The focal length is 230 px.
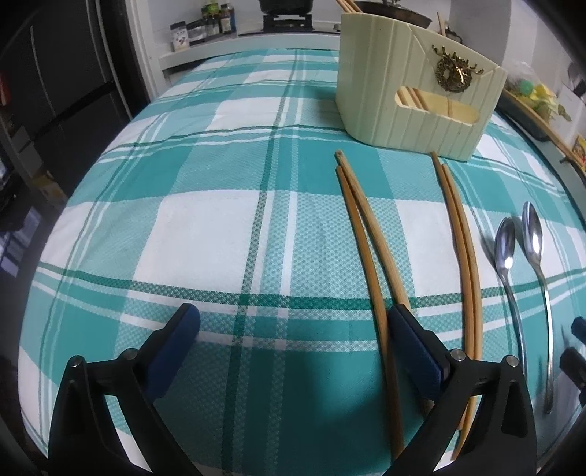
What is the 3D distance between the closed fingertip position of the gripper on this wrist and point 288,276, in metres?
0.018

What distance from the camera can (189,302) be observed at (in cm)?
11.5

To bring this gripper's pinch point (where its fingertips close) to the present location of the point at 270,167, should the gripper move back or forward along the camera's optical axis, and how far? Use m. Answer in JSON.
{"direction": "forward", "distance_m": 0.042}

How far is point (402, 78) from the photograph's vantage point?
12.8 cm

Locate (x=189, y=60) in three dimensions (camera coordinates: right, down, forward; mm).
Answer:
(-313, -559, 475)

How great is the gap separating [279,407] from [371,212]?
12.8 centimetres

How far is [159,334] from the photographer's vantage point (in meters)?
0.077

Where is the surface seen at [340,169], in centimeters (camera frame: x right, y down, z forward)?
(3.9, -5.7, 16.9)

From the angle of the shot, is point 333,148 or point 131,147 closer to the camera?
point 333,148

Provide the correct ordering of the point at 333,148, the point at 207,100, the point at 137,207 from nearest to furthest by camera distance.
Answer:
the point at 137,207
the point at 333,148
the point at 207,100

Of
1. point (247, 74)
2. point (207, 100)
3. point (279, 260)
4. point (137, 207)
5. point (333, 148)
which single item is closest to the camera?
point (279, 260)

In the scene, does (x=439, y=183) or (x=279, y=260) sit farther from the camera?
(x=439, y=183)

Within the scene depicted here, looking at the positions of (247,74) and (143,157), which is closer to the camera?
(143,157)

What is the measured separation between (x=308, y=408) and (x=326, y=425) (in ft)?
0.042

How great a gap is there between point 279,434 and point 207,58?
79.7 cm

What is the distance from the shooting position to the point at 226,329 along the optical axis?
10.7 centimetres

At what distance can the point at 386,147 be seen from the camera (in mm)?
189

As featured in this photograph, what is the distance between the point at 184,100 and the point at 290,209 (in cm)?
30.4

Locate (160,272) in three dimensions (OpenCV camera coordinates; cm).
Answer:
(-8.2, 1.9, 12.4)

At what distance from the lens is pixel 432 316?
10.6 cm

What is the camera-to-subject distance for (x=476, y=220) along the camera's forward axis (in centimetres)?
14.2

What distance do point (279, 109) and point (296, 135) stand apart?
6.7cm

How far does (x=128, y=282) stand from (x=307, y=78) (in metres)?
0.383

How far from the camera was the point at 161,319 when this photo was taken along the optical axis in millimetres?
109

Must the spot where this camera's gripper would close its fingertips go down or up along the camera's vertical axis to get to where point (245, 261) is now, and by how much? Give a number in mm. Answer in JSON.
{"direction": "up", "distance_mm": 24}

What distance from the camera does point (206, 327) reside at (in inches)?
4.23

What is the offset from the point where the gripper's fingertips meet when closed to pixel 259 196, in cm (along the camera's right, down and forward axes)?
(-2.2, -6.7, 2.5)
